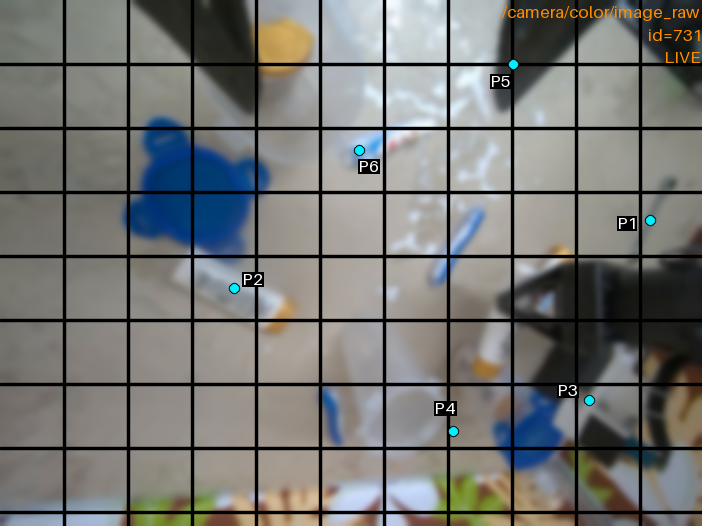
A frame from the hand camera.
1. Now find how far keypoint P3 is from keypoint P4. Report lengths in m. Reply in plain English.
Around 0.350 m.
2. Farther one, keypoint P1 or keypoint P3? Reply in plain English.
Keypoint P1 is farther.
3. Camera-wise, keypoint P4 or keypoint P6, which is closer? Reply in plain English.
That would be keypoint P6.
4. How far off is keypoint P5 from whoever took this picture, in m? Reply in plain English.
Looks like 0.078 m.
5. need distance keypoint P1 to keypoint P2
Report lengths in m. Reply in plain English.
Approximately 0.634 m.
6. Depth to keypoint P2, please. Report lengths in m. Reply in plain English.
0.308 m, roughly.
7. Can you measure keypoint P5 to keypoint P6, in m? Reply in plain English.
Just about 0.228 m.
